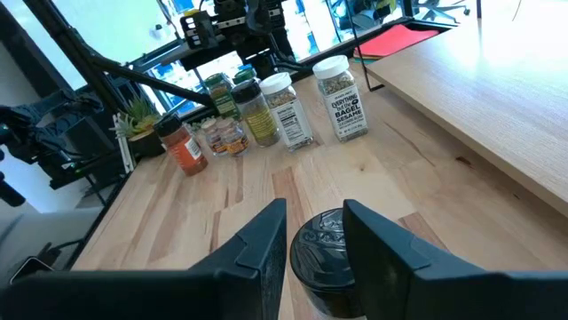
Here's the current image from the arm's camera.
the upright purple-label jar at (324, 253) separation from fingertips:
2.5 centimeters
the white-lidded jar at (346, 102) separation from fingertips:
28.7 centimeters
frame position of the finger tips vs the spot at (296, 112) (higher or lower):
lower
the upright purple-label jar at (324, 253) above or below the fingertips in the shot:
below
